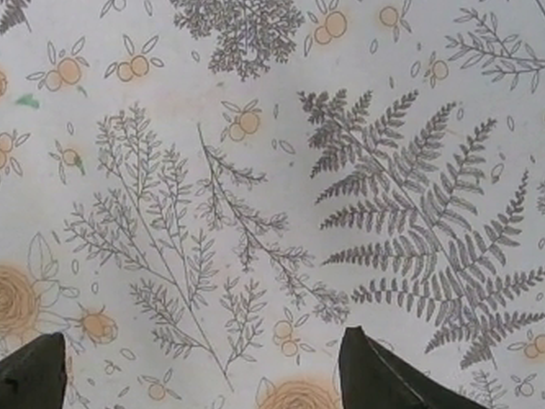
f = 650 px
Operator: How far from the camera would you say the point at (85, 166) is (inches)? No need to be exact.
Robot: 13in
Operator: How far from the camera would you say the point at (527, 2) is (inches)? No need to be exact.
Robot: 12in
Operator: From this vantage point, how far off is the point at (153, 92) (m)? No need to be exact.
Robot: 0.32m
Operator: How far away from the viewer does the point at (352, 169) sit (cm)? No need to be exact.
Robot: 32cm
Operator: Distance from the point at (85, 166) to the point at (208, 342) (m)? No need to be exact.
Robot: 0.11m
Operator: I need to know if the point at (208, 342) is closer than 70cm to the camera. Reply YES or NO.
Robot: YES
